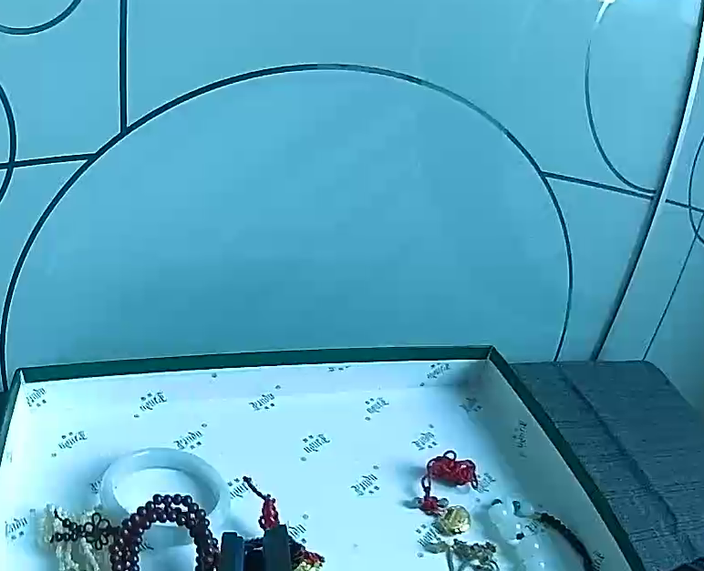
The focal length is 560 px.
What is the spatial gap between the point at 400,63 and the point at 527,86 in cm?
10.4

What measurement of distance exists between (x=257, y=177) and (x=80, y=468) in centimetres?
21.3

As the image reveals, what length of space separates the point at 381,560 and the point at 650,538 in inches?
7.69

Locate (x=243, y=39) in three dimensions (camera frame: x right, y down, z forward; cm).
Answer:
(-5.8, -15.3, 31.5)

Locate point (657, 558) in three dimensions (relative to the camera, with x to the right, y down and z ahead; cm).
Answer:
(20.8, 16.0, 29.4)

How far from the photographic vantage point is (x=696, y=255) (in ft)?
1.955

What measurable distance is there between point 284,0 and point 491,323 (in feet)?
1.036

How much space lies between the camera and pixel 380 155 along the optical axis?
380mm

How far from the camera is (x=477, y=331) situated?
1.600 feet

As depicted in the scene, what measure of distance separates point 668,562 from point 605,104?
34.6 centimetres

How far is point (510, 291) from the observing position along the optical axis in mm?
478

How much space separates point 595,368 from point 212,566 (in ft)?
1.304

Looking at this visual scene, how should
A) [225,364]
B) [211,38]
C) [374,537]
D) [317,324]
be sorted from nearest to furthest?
1. [374,537]
2. [211,38]
3. [225,364]
4. [317,324]

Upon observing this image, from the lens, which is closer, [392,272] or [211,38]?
[211,38]

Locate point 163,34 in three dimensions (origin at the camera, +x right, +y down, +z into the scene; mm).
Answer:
(-102, -155, 297)

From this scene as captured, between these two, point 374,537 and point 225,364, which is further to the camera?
point 225,364

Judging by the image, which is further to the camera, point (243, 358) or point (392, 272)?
point (392, 272)

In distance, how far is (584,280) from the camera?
504 mm

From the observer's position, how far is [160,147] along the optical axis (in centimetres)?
32.8

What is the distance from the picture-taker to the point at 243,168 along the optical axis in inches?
13.90

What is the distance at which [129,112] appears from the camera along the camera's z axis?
311mm

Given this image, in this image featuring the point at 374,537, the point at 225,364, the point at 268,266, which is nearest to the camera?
the point at 374,537

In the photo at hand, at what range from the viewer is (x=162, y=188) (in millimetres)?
341
